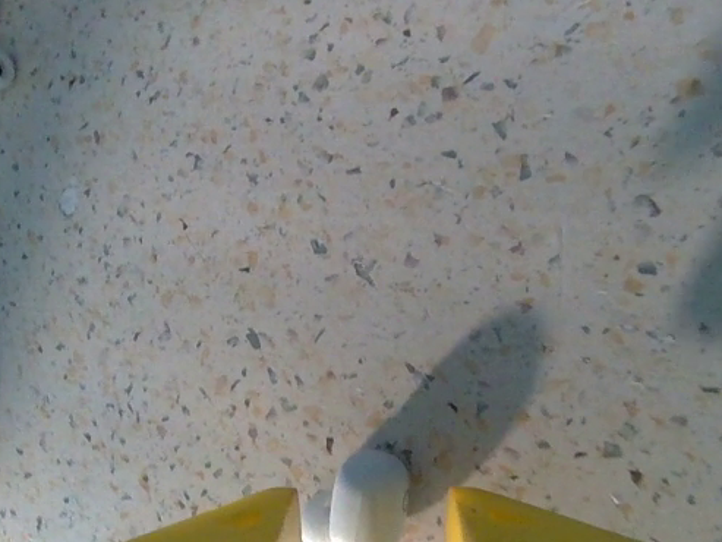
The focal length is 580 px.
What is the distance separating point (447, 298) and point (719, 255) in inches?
1.81

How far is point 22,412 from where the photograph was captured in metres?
0.167

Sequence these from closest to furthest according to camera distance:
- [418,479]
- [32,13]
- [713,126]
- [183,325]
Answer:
[713,126] → [418,479] → [183,325] → [32,13]

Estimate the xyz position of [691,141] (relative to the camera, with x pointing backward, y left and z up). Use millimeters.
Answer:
(-93, -54, 21)

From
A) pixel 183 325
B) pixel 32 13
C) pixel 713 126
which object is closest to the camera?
pixel 713 126

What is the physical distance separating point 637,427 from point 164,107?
12.7cm

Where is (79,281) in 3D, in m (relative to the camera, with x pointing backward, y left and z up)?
(-0.157, 0.077, -0.003)

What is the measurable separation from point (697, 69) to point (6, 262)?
0.596 feet

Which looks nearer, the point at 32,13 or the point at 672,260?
the point at 672,260

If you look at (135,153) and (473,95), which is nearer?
(473,95)

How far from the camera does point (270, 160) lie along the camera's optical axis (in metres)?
0.130

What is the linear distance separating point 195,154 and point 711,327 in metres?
0.114

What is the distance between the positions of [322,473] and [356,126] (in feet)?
0.243

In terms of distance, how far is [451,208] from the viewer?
4.37 inches

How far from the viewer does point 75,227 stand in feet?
0.519

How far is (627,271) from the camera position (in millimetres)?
97

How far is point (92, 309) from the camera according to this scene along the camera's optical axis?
0.155m

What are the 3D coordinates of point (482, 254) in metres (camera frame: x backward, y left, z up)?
(-0.108, -0.023, 0.003)

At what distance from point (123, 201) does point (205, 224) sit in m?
0.028

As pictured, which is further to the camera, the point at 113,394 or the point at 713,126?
the point at 113,394

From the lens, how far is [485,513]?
7.7cm

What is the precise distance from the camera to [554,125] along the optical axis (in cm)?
10.3

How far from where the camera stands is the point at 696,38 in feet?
0.308
